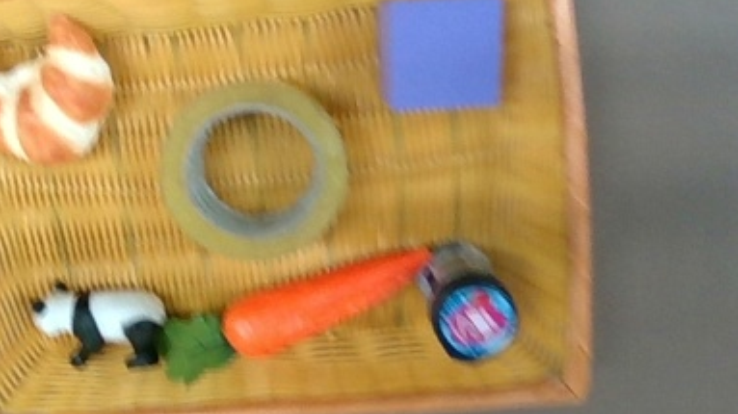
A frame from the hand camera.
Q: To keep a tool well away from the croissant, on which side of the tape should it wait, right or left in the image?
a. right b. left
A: a.
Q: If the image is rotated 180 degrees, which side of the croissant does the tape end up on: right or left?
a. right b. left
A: b.
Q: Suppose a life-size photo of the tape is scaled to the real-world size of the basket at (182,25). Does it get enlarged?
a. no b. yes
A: b.
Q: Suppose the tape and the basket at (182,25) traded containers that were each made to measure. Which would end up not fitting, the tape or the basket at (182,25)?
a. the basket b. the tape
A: a.
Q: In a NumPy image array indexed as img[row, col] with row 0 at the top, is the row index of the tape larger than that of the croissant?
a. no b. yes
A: b.
